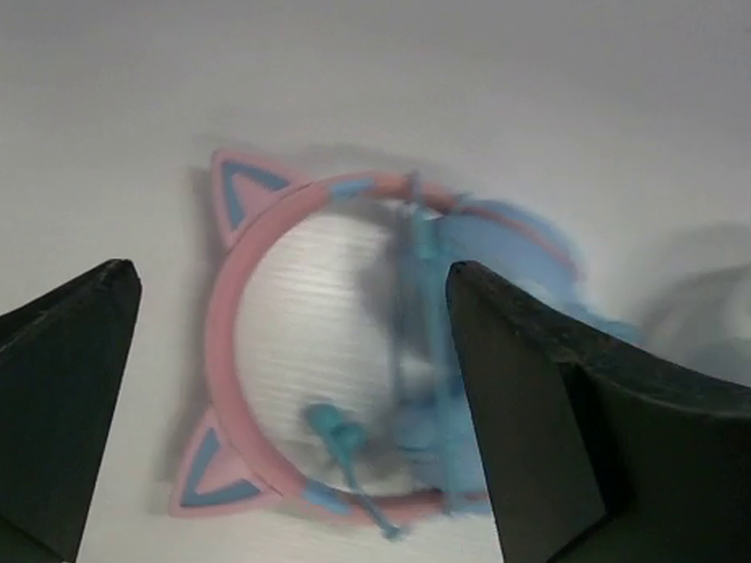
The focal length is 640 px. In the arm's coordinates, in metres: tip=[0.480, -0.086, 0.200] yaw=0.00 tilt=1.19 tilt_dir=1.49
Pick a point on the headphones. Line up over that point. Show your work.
Headphones: pixel (235, 469)
Going straight down, the gripper lands at: (232, 334)
Offset right in the picture ≈ 0.003 m
Offset up in the picture ≈ -0.062 m
Picture right, in the arm's axes = (cos(yaw), sin(yaw)) = (cos(0.00), sin(0.00)) = (1.000, 0.000)
Picture up, in the arm's axes = (-sin(yaw), cos(yaw)) = (0.000, 1.000)
Move = offset right × picture right + offset up × picture up = 0.003 × (1.000, 0.000) + (-0.062) × (0.000, 1.000) = (0.003, -0.062) m
Goal = tip + move = (0.480, -0.086) + (0.003, -0.062) = (0.483, -0.148) m
Distance to move = √(0.003² + (-0.062)²) = 0.062 m
Lined up before moving (within 0.02 m)? 0.062 ≥ 0.02, so no
